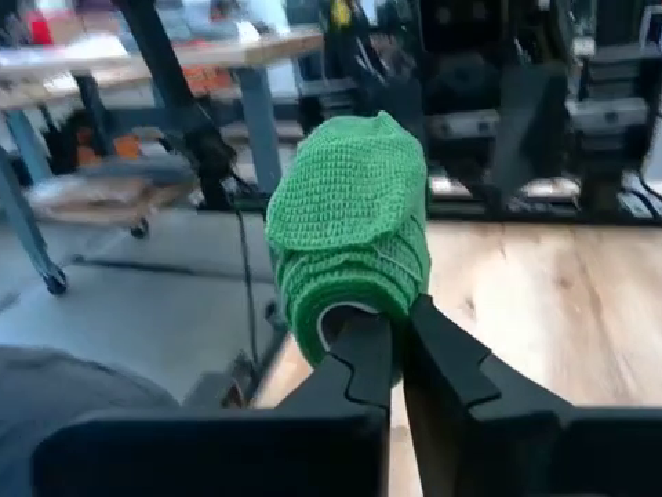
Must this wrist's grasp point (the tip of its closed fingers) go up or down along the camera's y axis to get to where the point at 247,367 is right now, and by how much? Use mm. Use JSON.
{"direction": "down", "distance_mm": 91}

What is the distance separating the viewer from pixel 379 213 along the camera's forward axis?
102 mm

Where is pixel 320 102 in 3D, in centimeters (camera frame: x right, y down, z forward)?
(-0.6, -8.8, 26.9)

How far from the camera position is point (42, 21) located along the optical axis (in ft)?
5.67

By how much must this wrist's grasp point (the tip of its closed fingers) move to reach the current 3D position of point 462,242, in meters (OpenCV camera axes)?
(0.171, -0.027, 0.513)

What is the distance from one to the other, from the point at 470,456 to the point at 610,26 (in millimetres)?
566

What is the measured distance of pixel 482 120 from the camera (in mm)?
242

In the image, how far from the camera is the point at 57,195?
1.99 metres

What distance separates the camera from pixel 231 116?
6.398ft

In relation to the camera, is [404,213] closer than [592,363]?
Yes

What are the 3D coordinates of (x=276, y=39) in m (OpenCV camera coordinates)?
(-0.170, -0.659, 1.407)

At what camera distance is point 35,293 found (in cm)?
216.4

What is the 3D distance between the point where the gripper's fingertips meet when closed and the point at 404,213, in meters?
0.03

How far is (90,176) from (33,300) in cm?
63.0

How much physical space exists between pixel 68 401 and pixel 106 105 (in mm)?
2312

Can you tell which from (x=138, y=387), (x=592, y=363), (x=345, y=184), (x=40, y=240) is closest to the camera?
(x=345, y=184)

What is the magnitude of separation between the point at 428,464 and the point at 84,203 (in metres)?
2.12

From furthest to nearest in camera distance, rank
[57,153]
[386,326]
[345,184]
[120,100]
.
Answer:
[57,153] > [120,100] > [345,184] > [386,326]

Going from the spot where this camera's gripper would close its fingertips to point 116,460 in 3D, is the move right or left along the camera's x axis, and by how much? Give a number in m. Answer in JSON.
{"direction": "left", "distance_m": 0.032}

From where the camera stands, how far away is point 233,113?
1943 mm

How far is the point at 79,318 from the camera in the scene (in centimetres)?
194.3

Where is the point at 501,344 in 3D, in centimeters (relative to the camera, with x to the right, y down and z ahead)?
(16.7, 9.4, 42.9)

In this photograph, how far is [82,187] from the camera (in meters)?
2.03

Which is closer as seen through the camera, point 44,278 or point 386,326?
point 386,326

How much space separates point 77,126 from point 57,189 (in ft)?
3.28

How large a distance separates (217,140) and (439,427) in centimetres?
72.4

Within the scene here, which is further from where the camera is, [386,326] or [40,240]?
[40,240]
